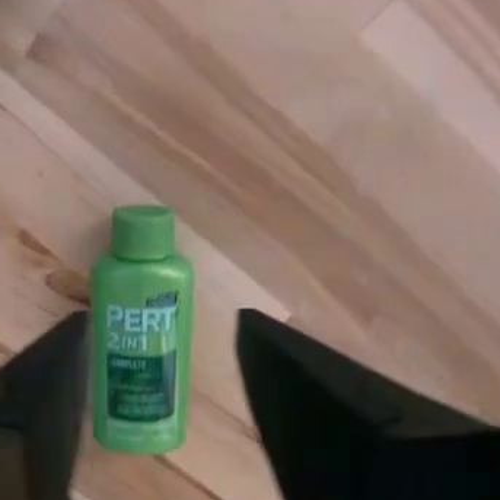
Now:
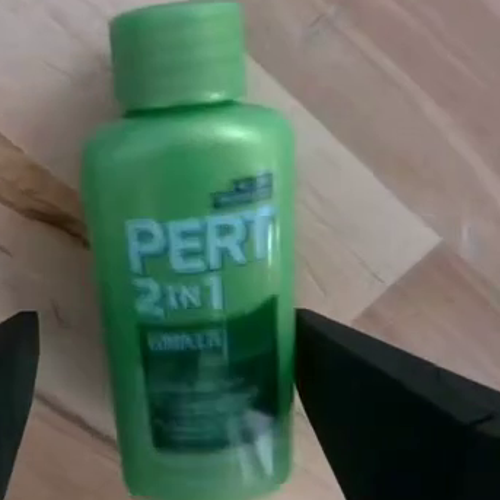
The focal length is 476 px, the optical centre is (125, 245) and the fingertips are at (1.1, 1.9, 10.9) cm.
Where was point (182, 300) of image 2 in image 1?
[128, 344]
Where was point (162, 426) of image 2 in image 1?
[113, 405]
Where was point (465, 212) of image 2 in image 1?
[303, 300]
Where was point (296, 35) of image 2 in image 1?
[208, 210]
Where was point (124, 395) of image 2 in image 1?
[98, 390]
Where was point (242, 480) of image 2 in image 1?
[152, 440]
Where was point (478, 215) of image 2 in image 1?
[310, 301]
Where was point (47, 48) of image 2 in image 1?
[81, 216]
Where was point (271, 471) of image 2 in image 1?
[169, 438]
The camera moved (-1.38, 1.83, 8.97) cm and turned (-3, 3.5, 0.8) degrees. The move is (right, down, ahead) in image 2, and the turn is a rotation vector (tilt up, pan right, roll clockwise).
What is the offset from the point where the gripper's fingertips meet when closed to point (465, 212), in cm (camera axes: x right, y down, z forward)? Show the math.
In image 1: (303, 300)
Lens distortion: small
Corrected for the turn = (303, 300) rotated by (3, -3.5, -0.8) degrees = (270, 272)
Disparity in x = 270 - 465 = -195 px
Pixels from centre = 270 - 125 = 145 px
Depth = (focal length * move right - pixels from centre * move ahead) / disparity = (476 * (-1.38) - 145 * 8.97) / (-195) = (-656.88 - 1300.65) / (-195) = -1957.53 / (-195) = 10.0 cm
Right of the camera = (x - centre x) * depth / focal length = (465 - 125) * 10.0 / 476 = 7.1 cm
Down from the camera = (y - centre y) * depth / focal length = (212 - 245) * 10.0 / 476 = -0.7 cm
Offset = (right, down, depth) - fingertips = (7.1, -0.7, 10.0) - (1.1, 1.9, 10.9) = (6.0, -2.6, -0.9) cm
Between the fingers? no
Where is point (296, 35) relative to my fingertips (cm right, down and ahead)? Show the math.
In image 1: (208, 210)
Lens distortion: small
Corrected for the turn = (208, 210) rotated by (3, -3.5, -0.8) degrees = (178, 184)
Disparity in y = 184 - 35 = 149 px
Pixels from centre = 184 - 245 = -61 px
Depth = (focal length * move down - pixels from centre * move ahead) / disparity = (476 * 1.83 - (-61) * 8.97) / 149 = (871.08 - (-547.17)) / 149 = 1418.25 / 149 = 9.5 cm
Right of the camera = (x - centre x) * depth / focal length = (296 - 125) * 9.5 / 476 = 3.4 cm
Down from the camera = (y - centre y) * depth / focal length = (35 - 245) * 9.5 / 476 = -4.2 cm
Offset = (right, down, depth) - fingertips = (3.4, -4.2, 9.5) - (1.1, 1.9, 10.9) = (2.3, -6.1, -1.4) cm
Between the fingers? no
